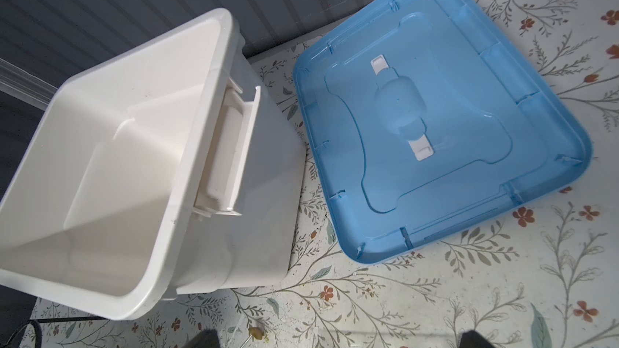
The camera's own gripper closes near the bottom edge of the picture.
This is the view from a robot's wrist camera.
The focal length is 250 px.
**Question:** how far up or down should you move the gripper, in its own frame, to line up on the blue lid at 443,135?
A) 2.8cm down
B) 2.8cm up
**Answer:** B

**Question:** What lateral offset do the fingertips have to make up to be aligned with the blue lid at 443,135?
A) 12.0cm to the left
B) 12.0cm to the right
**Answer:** B

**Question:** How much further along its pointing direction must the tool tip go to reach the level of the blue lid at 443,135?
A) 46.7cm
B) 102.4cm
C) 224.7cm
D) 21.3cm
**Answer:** D

